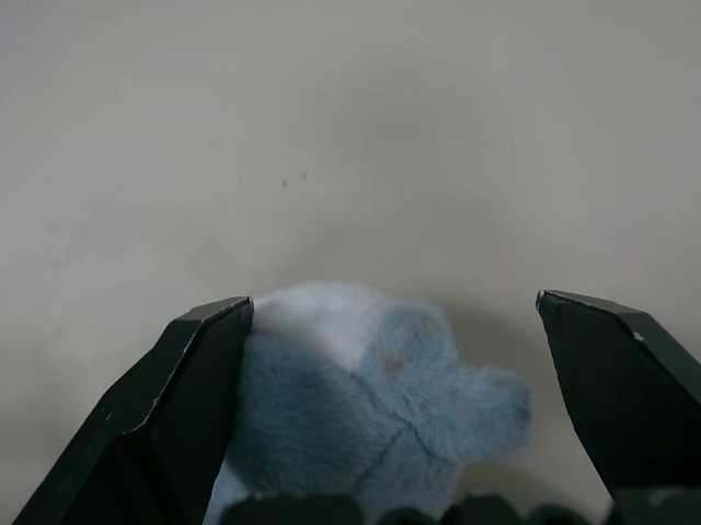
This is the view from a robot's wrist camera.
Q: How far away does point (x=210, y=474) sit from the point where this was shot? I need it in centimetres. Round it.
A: That's 7 cm.
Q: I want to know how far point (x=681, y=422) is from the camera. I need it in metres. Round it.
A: Around 0.06 m.
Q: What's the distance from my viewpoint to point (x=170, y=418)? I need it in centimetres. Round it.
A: Point (x=170, y=418) sits about 6 cm away.
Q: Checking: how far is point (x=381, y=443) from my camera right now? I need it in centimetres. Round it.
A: I'd estimate 8 cm.
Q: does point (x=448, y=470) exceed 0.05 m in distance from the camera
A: yes
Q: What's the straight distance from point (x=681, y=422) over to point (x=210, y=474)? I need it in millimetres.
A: Just about 74 mm.
